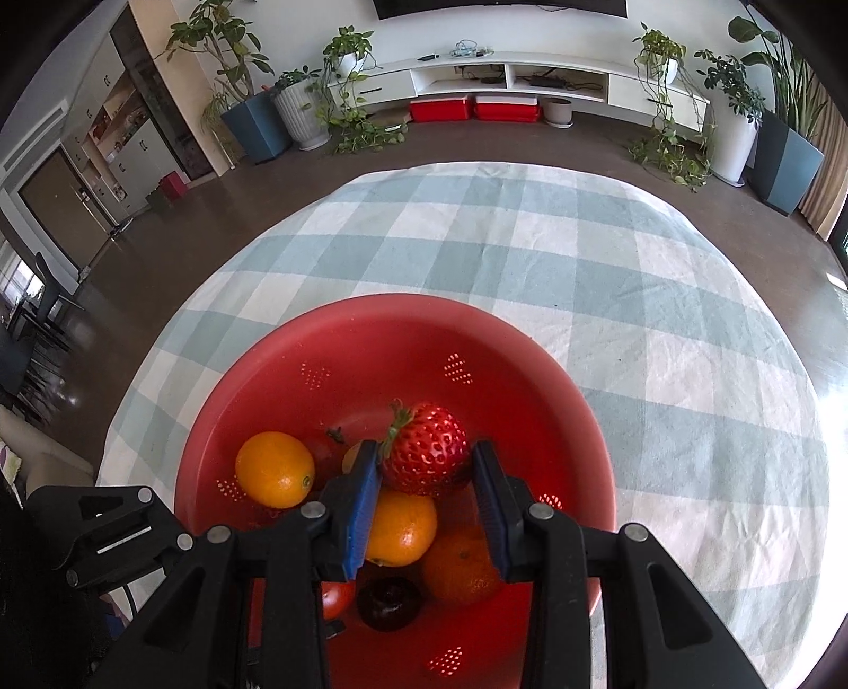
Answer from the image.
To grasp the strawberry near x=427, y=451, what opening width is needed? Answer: 3.0 centimeters
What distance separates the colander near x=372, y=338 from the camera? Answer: 16.0 centimeters
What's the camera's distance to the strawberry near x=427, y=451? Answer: 10.3 centimeters
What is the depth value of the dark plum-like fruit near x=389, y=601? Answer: 11.3 centimeters
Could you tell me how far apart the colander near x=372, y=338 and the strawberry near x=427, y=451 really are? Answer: 7.5 centimeters
